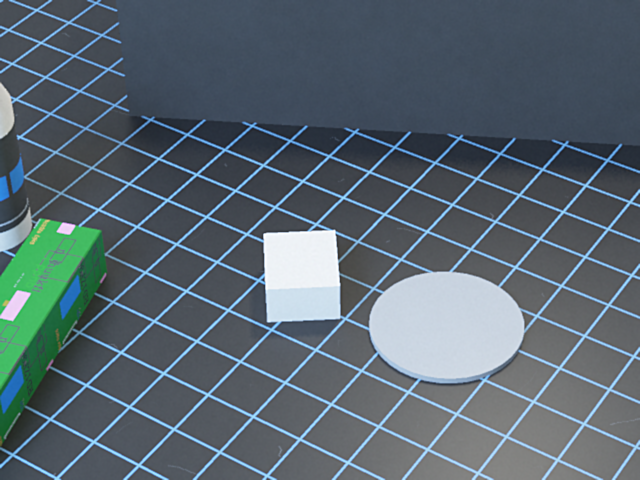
Input: Give me the depth of the coaster. Use centimeters.
Output: 104.4 centimeters
Input: How wide does the hand have to open to take the coaster, in centimeters?
Output: 9.6 centimeters
Input: Does a 10 centimeters opening suffice to grasp the block at [301, 276] across its width?
Output: yes
Input: How much is the distance from the coaster at [446, 327] to the block at [301, 276], in centimeters?
Output: 9.6 centimeters
